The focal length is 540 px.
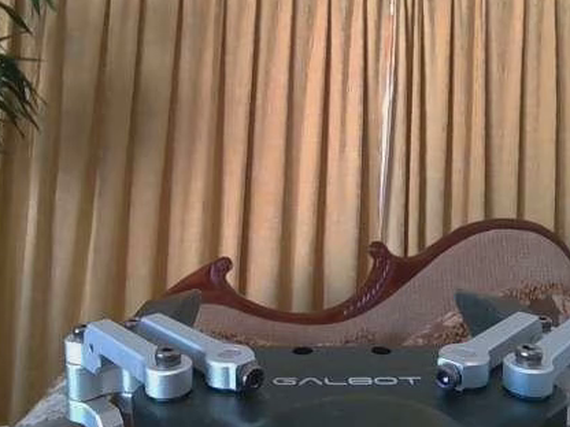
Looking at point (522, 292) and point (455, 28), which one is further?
point (455, 28)

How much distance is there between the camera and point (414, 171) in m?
2.57

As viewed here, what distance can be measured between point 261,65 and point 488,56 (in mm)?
1151

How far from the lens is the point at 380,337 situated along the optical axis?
1892mm

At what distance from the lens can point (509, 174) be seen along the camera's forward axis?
2622mm

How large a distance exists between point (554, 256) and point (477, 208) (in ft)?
2.07

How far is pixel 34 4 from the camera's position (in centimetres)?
207.9

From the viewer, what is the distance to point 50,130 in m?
2.41

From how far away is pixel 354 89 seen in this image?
251.2 cm

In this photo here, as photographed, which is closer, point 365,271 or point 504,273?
point 504,273

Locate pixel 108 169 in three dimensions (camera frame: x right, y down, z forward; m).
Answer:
(-0.790, -0.203, 2.446)

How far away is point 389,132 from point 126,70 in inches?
49.23

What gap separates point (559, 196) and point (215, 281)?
5.889 ft

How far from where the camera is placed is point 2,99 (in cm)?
201.4

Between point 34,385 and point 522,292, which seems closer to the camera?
point 522,292

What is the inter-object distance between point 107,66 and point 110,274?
94.1 cm

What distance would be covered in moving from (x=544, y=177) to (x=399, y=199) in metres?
0.77

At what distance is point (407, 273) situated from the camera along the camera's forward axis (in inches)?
79.22

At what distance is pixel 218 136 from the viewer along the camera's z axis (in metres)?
2.48

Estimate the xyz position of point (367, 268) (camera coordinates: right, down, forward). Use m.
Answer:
(0.385, 0.254, 2.518)

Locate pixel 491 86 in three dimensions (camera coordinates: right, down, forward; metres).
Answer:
(1.035, -0.636, 2.639)
